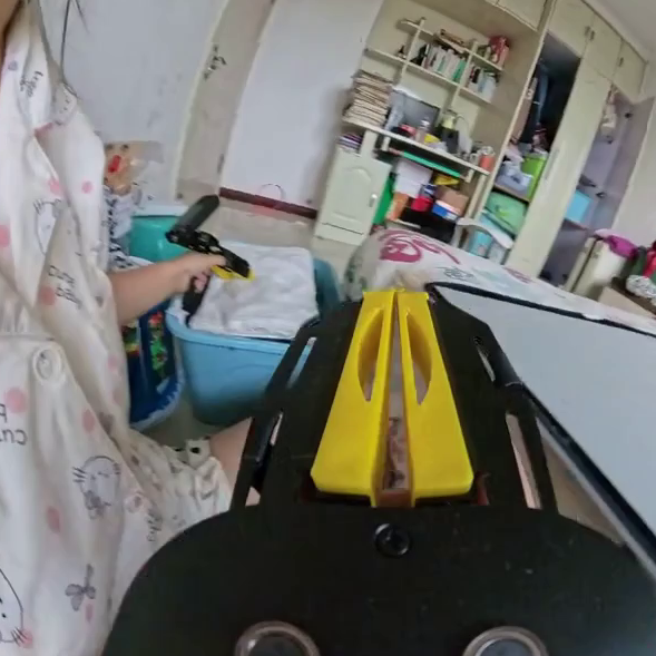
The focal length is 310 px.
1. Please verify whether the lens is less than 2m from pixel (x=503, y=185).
no
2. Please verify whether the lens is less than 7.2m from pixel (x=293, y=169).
yes
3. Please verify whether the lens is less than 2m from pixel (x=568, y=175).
no
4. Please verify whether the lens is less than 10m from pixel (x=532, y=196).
yes
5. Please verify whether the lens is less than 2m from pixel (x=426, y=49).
no
